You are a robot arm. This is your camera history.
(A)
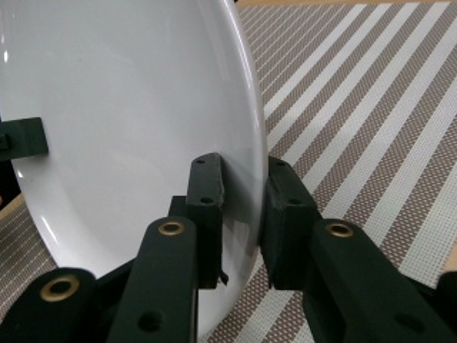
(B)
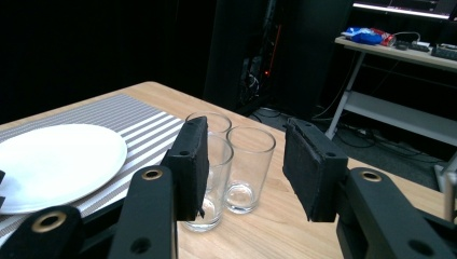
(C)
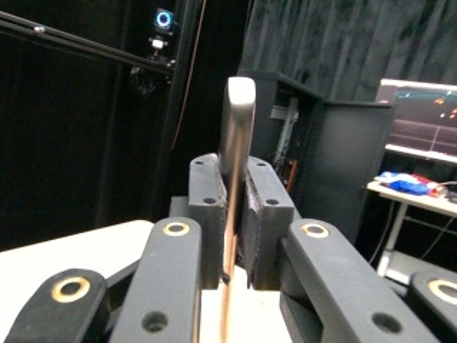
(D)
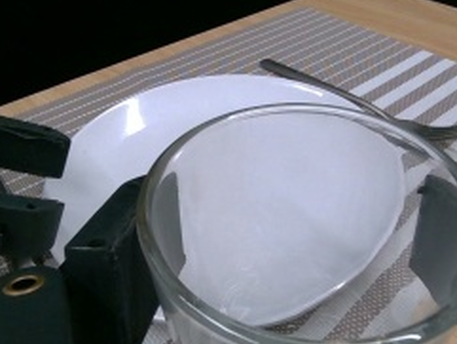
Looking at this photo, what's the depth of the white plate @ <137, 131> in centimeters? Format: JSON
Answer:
{"value_cm": 28.7}
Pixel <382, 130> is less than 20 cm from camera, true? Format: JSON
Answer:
{"value": true}
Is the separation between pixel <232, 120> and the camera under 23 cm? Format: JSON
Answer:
{"value": true}
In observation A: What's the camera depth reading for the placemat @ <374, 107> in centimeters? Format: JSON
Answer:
{"value_cm": 22.1}
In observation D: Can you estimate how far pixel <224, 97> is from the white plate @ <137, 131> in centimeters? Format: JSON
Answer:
{"value_cm": 6.8}
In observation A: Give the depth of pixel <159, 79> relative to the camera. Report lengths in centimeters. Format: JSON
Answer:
{"value_cm": 12.1}
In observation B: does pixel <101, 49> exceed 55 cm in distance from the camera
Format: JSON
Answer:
{"value": true}
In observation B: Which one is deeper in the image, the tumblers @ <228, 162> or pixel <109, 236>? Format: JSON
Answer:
{"value": "tumblers @ <228, 162>"}
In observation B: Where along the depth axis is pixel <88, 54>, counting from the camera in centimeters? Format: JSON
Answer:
{"value_cm": 121.5}
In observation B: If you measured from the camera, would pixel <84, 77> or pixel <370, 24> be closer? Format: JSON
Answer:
{"value": "pixel <84, 77>"}
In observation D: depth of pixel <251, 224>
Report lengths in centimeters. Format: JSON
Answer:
{"value_cm": 12.1}
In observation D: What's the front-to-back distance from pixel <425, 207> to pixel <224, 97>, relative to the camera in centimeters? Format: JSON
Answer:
{"value_cm": 21.7}
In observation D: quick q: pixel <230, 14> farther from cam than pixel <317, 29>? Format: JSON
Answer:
{"value": true}
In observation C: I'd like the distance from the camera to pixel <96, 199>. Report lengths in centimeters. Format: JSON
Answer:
{"value_cm": 143.9}
